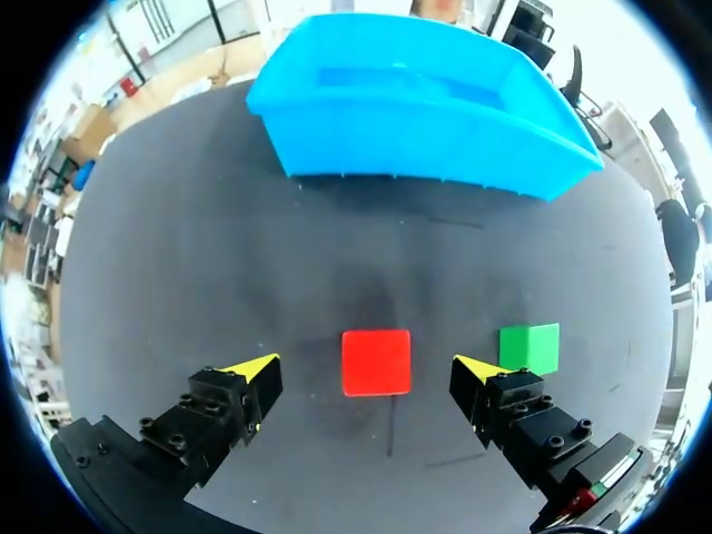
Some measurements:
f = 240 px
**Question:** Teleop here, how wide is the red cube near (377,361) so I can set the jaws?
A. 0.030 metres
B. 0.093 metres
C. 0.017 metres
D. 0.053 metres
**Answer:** A

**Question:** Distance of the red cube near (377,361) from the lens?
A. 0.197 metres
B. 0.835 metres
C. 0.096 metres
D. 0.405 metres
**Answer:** C

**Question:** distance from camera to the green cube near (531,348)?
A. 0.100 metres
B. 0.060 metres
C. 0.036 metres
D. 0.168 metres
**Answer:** A

